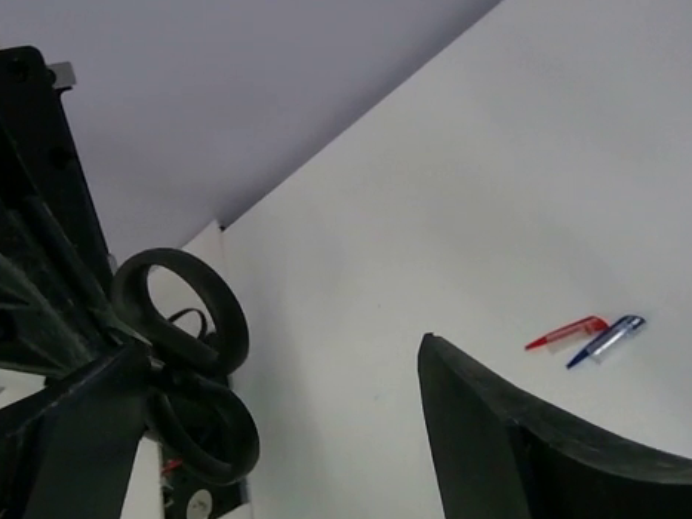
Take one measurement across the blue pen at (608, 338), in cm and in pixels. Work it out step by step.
Real size ≈ 5.0 cm
Edge pixels: (566, 366), (639, 318)
Size in the image = √((639 - 566)² + (366 - 318)²) = 87 px
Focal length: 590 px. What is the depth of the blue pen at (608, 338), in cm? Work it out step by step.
Depth = focal length · real size / size in the image = 590 · 5.0 / 87 = 33.9 cm
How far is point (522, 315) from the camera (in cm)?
39.6
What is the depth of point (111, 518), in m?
0.121
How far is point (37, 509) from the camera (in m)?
0.089
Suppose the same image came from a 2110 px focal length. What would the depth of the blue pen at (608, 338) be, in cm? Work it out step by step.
Depth = focal length · real size / size in the image = 2110 · 5.0 / 87 = 121.3 cm
